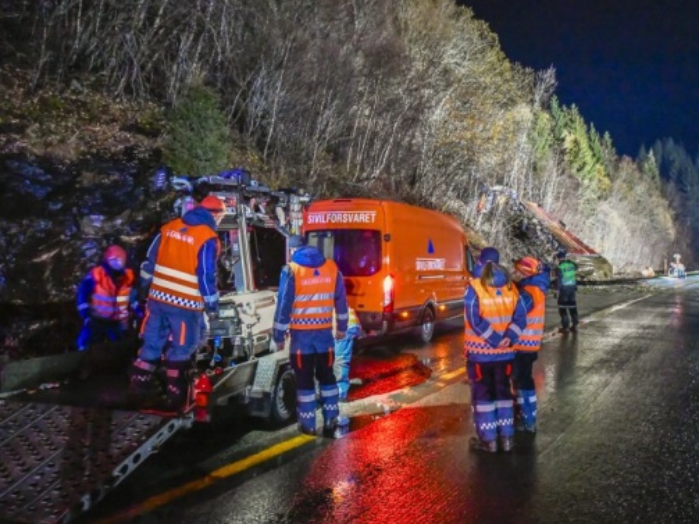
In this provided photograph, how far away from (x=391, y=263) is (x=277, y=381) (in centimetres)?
434

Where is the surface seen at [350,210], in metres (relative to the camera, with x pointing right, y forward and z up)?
(0.03, 10.34, 0.86)

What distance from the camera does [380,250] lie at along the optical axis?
10.2m

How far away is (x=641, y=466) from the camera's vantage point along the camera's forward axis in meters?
5.24

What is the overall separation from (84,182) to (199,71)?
6.83 m

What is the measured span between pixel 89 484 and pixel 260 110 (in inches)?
683

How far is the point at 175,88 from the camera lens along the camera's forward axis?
1718cm

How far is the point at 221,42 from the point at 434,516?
1748 centimetres

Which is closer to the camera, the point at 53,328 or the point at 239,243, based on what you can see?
the point at 239,243

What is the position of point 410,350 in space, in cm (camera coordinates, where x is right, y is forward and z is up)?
(110, 1106, -160)

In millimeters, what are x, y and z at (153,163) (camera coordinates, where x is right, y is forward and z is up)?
(-4317, 13849, 2179)

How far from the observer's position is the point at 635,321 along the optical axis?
1632cm

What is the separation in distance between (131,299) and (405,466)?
4317mm

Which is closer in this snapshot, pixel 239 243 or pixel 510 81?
pixel 239 243

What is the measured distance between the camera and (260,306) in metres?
6.36

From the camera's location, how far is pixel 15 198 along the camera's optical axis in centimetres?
1117

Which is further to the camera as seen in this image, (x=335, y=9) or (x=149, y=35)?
(x=335, y=9)

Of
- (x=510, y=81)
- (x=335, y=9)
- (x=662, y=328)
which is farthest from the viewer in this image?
(x=510, y=81)

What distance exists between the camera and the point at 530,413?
6086mm

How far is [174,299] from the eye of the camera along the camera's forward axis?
16.9ft

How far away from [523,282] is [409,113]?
23541 mm

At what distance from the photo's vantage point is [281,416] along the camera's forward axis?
632 cm

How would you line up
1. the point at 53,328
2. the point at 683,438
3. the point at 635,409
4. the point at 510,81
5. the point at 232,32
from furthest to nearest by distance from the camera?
the point at 510,81 > the point at 232,32 > the point at 53,328 > the point at 635,409 > the point at 683,438
